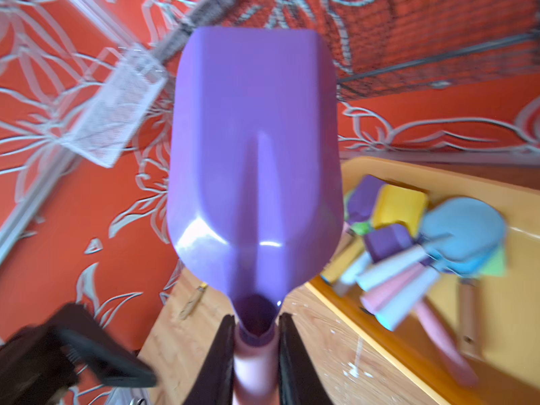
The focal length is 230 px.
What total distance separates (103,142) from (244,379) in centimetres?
56.3

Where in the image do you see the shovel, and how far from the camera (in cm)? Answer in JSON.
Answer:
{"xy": [255, 158], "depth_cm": 7.0}

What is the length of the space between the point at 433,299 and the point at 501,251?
10.2 centimetres

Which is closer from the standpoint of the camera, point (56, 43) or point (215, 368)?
point (215, 368)

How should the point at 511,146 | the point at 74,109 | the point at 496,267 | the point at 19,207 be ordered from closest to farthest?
the point at 496,267 → the point at 511,146 → the point at 19,207 → the point at 74,109

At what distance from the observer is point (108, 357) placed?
0.540ft

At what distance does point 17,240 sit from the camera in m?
0.490

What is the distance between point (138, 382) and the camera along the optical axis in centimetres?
17.0

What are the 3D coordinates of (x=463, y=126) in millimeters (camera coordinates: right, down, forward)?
(316, -116, 389)

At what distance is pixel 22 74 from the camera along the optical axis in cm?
45.8

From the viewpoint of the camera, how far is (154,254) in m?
0.714

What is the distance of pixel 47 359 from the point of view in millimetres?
159

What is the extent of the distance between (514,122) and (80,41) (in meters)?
0.872

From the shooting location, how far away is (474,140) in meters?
0.401

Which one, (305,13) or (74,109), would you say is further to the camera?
(74,109)

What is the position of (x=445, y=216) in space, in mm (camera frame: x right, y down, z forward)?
(253, 19, 346)

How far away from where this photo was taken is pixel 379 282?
34.7 cm

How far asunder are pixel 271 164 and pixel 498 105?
437 mm
